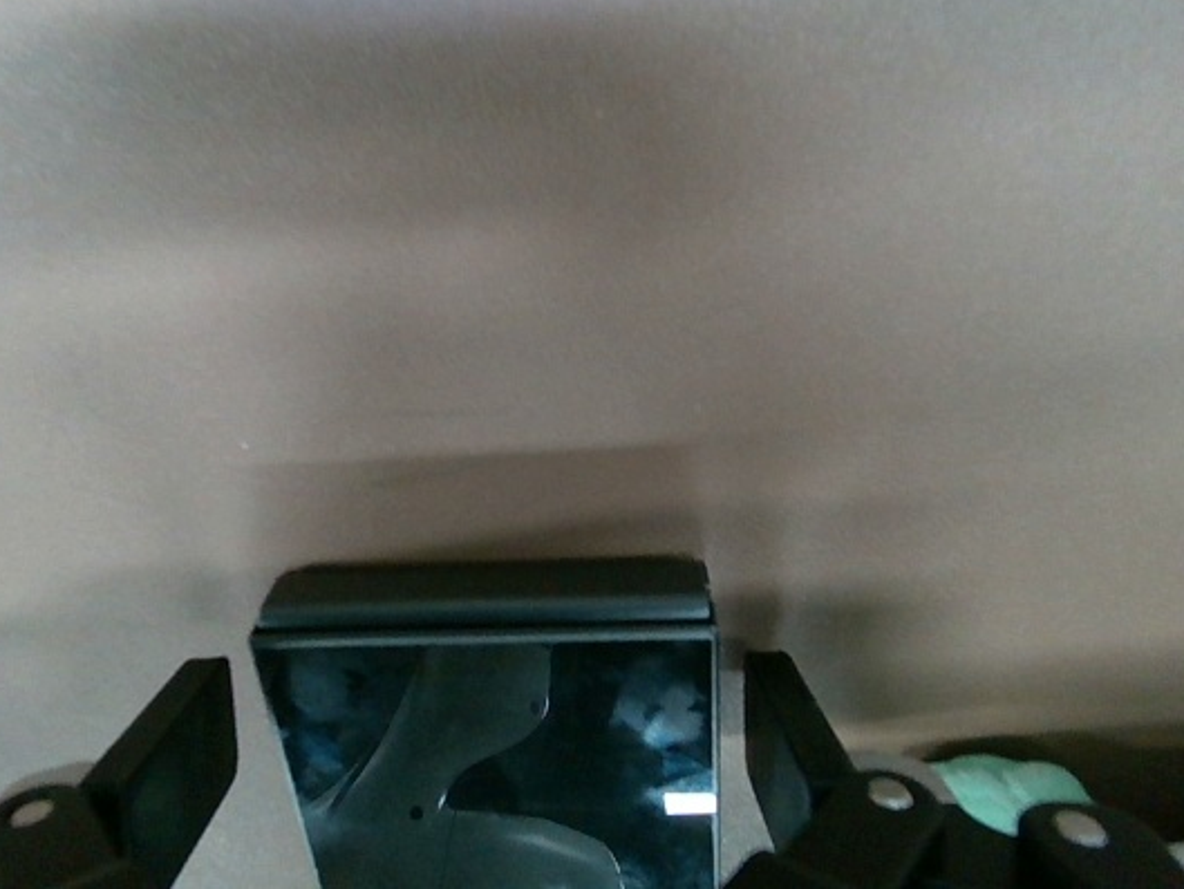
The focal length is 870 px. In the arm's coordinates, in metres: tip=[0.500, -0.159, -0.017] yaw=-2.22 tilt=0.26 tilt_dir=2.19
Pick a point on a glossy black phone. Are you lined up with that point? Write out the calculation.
Glossy black phone: pixel (352, 744)
Where the gripper would land: (490, 670)
Error right in the picture ≈ -0.018 m
Error up in the picture ≈ 0.006 m, after correcting for the viewing angle (in raw pixels, the point is below the landing spot)
Picture right, in the arm's axes = (cos(yaw), sin(yaw)) = (cos(-2.22), sin(-2.22)) = (-0.605, -0.797)
Picture up, in the arm's axes = (-sin(yaw), cos(yaw)) = (0.797, -0.605)
Move = error right × picture right + error up × picture up = -0.018 × (-0.605, -0.797) + 0.006 × (0.797, -0.605) = (0.016, 0.011) m
Goal = tip + move = (0.500, -0.159) + (0.016, 0.011) = (0.516, -0.148) m
Length of the move = √(0.016² + 0.011²) = 0.019 m
Lined up (within 0.02 m)? 0.019 < 0.02, so yes
